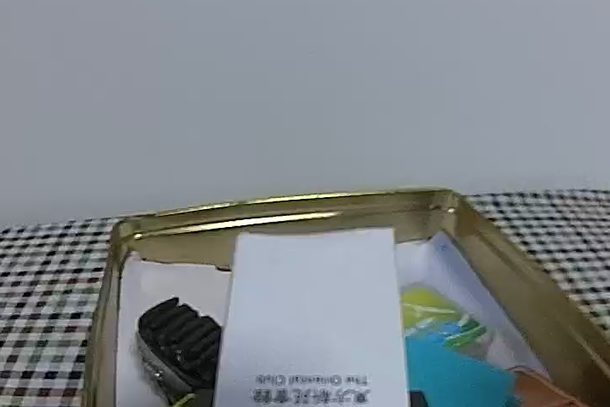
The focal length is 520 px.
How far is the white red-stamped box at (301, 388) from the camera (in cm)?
11.4
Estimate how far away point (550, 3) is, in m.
0.30
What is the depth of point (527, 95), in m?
0.34
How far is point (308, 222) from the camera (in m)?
0.27
